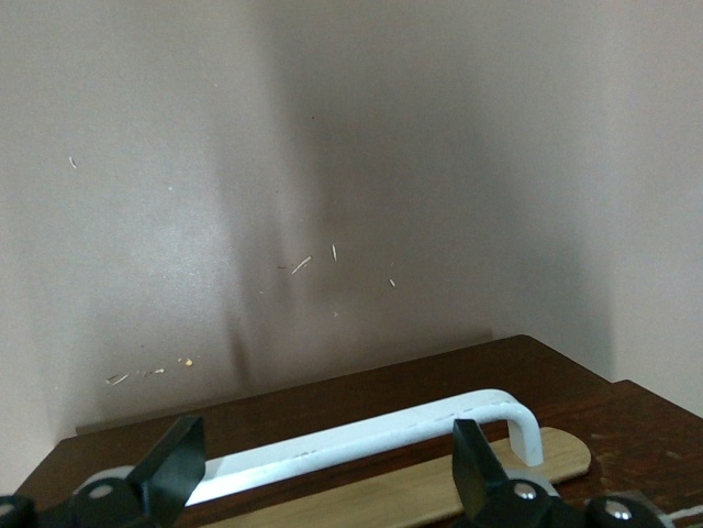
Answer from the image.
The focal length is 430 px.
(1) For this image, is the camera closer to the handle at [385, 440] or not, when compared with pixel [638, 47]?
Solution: Yes
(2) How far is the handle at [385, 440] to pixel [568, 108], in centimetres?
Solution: 27.5cm
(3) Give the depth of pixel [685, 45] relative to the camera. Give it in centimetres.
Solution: 31.7cm
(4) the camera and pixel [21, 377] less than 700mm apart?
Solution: Yes
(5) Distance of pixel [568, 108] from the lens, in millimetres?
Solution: 308mm
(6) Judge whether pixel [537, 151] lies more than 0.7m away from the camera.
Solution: No
